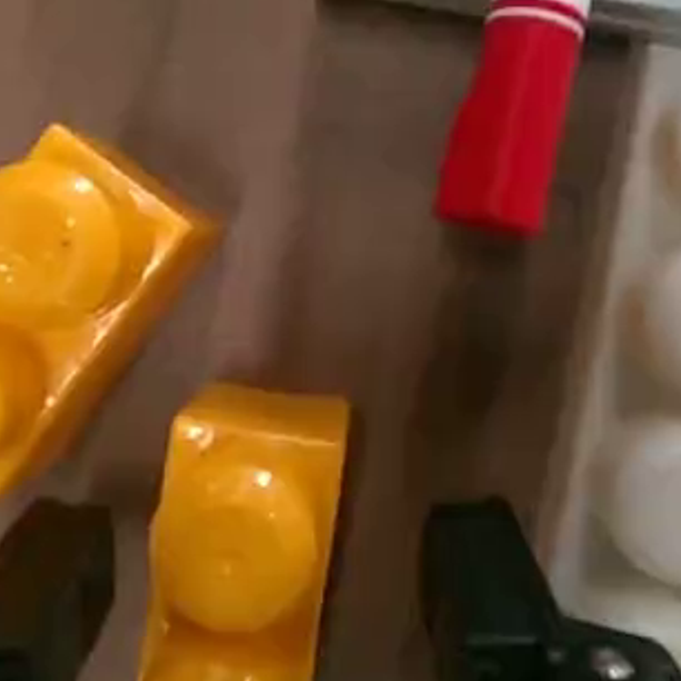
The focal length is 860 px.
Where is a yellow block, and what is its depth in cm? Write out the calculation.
Position in the image: (241, 568)
Edges: (149, 577), (323, 598)
Span in the image = √((323 - 149)² + (598 - 577)²) = 175 px
Physical span ≈ 2.9 cm
Depth = focal length × physical span / span in the image = 860 × 2.9 / 175 = 14.3 cm
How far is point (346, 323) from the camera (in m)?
0.184
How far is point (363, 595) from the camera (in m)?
0.185
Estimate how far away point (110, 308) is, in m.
0.145
